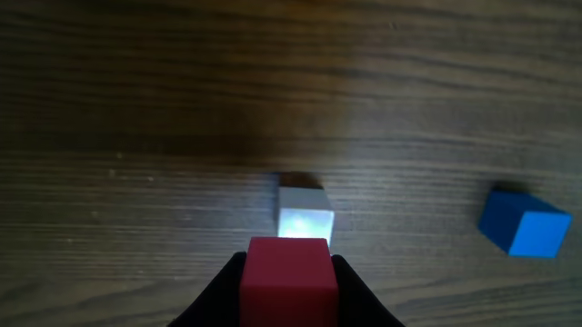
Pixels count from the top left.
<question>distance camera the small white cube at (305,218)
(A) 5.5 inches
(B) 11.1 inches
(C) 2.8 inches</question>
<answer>A</answer>
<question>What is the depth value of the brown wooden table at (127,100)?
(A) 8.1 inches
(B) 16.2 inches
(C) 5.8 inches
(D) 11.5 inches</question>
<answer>C</answer>
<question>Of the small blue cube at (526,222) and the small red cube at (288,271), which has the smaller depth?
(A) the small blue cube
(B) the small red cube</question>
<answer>B</answer>
